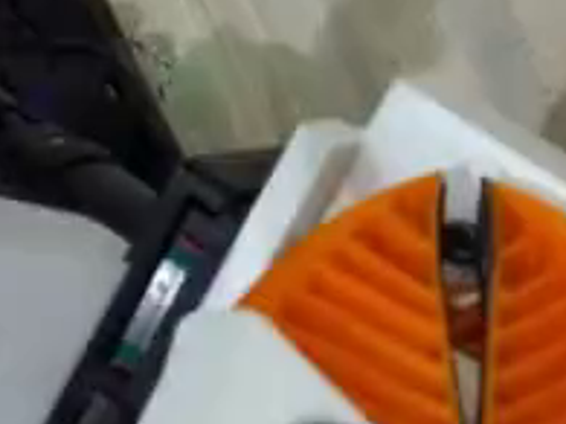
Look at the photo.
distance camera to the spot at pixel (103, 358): 9 in.
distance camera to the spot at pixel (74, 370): 9 in.
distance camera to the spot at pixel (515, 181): 8 in.
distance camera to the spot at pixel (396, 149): 8 in.
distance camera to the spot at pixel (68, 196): 10 in.
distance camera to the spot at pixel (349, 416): 5 in.
